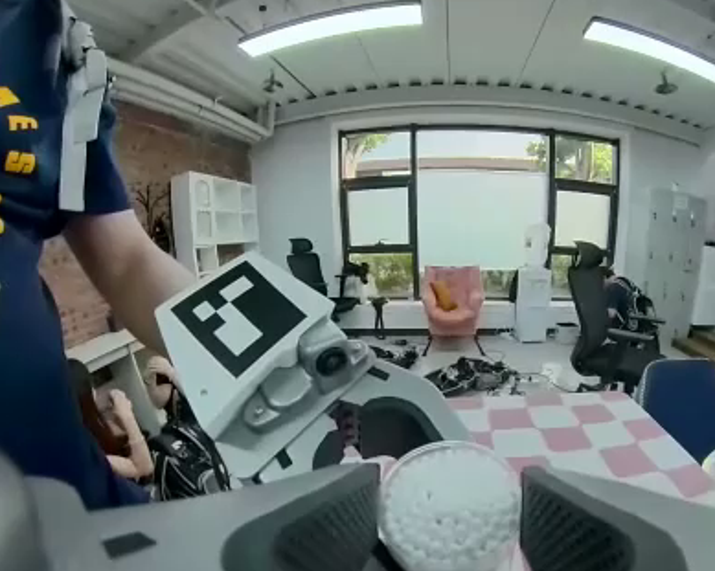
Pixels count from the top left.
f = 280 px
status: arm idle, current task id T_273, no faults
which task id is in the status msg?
T_273
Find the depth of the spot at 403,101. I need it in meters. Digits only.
2.96
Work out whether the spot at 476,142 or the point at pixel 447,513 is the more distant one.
spot at 476,142
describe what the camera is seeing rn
A gripper holds a clear round container of small white beads in a bright office-like room, with a person holding a device with a black-and-white marker at left and a checked table behind.
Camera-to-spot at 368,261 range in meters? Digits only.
3.77
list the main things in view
gripper jaws, container of white beads, marker device, people, checked table, chairs, water dispenser, shelf, lockers, window
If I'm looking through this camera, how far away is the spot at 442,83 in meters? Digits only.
2.77
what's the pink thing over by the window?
It's a pink armchair with an orange cushion on it.
